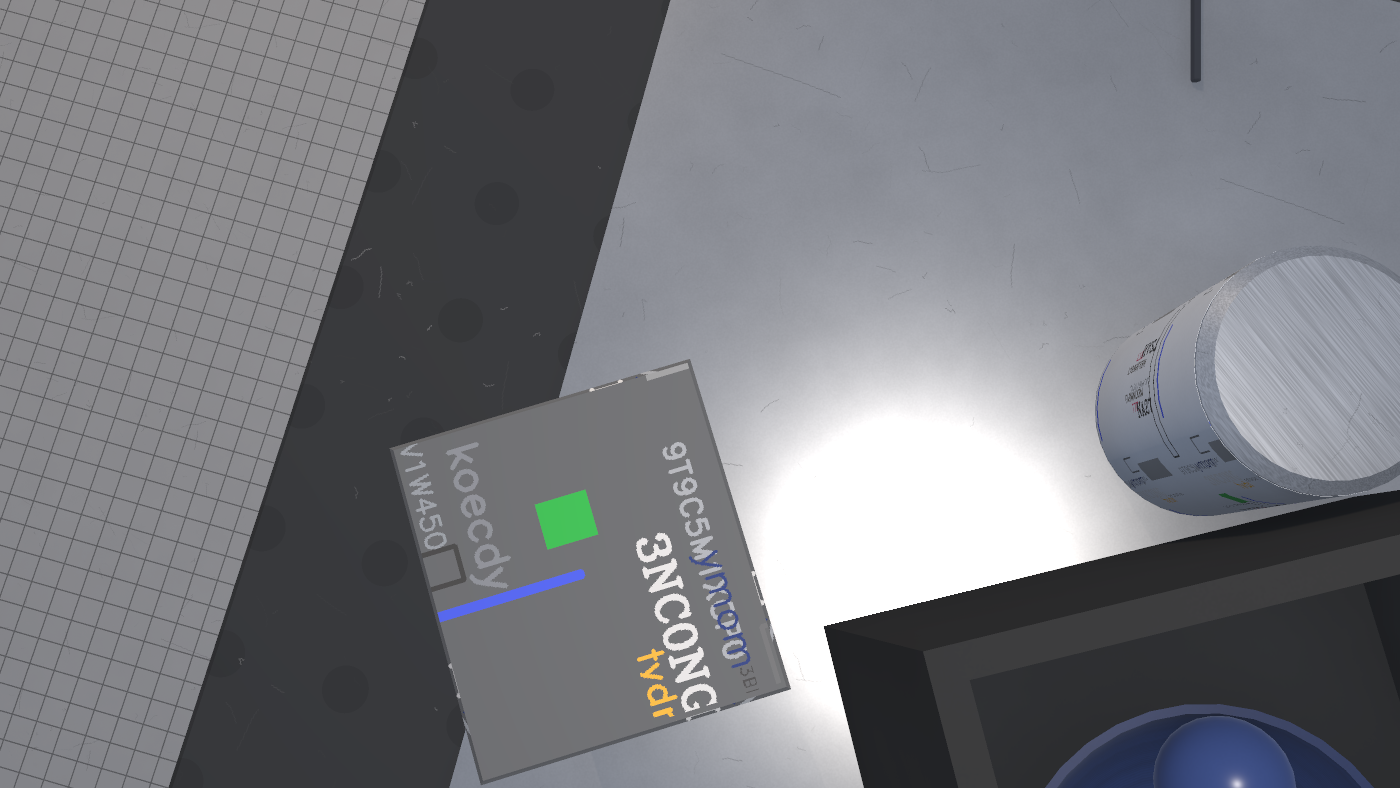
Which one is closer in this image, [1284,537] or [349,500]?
[1284,537]

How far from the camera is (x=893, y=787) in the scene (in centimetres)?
38.5

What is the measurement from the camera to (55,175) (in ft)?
4.139

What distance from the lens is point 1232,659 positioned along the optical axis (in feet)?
1.593

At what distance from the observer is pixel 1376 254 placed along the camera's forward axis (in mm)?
510

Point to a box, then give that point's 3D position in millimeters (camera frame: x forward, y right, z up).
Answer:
(587, 571), at (280, -23, -36)

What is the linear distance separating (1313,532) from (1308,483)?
0.045 metres

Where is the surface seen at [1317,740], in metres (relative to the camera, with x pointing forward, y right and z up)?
(0.441, 0.200, -0.112)

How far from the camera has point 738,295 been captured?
508 mm

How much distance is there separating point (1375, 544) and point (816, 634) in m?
0.241

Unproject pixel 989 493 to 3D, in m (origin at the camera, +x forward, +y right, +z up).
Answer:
(0.497, 0.106, -0.036)

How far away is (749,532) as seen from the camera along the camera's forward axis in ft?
1.624

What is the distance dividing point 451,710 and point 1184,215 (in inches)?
12.87

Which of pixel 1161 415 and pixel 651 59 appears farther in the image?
pixel 651 59

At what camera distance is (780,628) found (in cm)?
49.0

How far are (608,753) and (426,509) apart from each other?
22.9 cm

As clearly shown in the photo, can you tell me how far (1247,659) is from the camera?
486 mm
